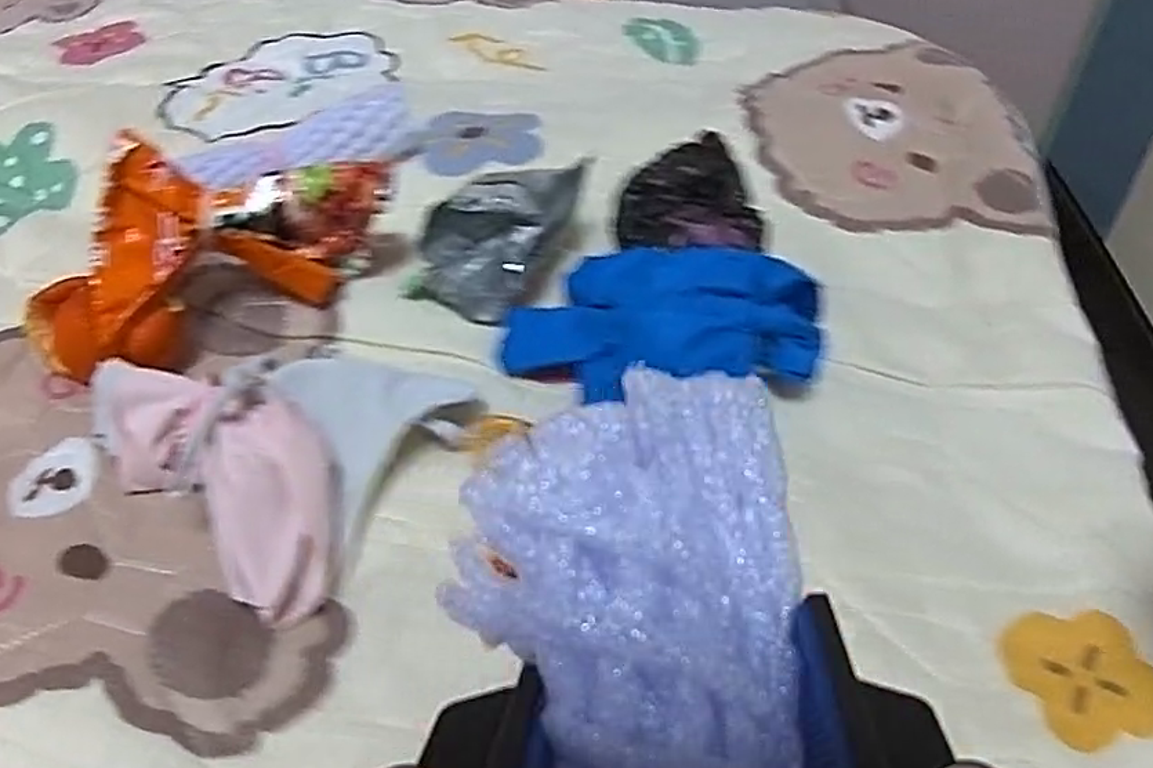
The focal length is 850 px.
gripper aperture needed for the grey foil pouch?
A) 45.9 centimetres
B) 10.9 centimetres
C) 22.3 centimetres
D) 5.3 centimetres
D
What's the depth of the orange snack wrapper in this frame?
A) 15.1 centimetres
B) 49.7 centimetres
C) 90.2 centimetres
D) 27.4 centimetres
D
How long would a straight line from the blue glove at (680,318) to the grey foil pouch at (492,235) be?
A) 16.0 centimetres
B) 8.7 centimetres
B
